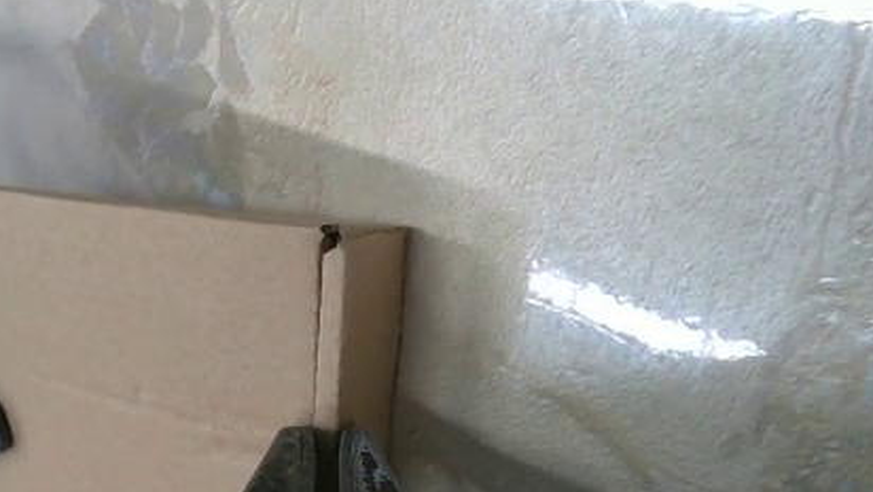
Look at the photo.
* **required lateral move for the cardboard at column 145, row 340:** left
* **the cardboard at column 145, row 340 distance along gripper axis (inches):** 0.9
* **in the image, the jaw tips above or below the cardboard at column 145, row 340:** below
